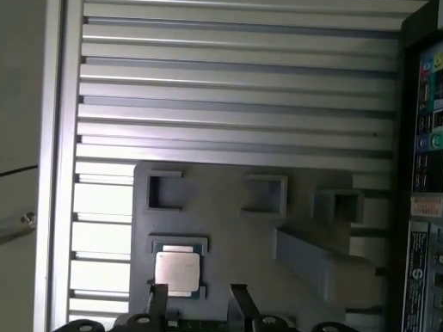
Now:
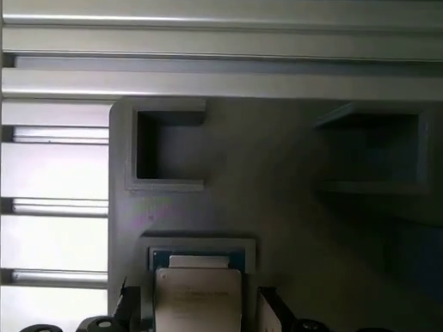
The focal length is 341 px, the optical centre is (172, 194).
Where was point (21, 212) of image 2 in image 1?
[82, 220]
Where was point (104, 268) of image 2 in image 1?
[128, 252]
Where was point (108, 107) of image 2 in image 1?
[132, 166]
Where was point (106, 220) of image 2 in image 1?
[130, 226]
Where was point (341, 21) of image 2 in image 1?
[257, 123]
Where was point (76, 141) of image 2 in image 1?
[114, 183]
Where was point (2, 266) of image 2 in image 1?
[72, 249]
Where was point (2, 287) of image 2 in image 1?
[72, 261]
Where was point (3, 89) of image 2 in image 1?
[76, 154]
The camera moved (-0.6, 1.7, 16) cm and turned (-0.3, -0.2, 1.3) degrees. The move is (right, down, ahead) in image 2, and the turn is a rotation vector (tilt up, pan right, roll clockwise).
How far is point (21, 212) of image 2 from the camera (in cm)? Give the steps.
Match in image 1: (82, 220)
Lens distortion: small
Corrected for the turn = (82, 220) rotated by (0.3, 0.2, -1.3) degrees = (84, 220)
Shift in x = 84 - 21 = 63 px
Pixels from centre = 84 - 172 = -88 px
Depth = (focal length × move right - pixels from centre × move ahead) / shift = (341 × (-0.6) - (-88) × 16) / 63 = (-204.6 - (-1408)) / 63 = 1203.4 / 63 = 19.1 cm
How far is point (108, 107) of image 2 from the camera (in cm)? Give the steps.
Match in image 1: (132, 166)
Lens distortion: small
Corrected for the turn = (132, 166) rotated by (0.3, 0.2, -1.3) degrees = (133, 165)
Shift in y = 165 - 107 = 58 px
Pixels from centre = 165 - 194 = -29 px
Depth = (focal length × move down - pixels from centre × move ahead) / shift = (341 × 1.7 - (-29) × 16) / 58 = (579.7 - (-464)) / 58 = 1043.7 / 58 = 18.0 cm
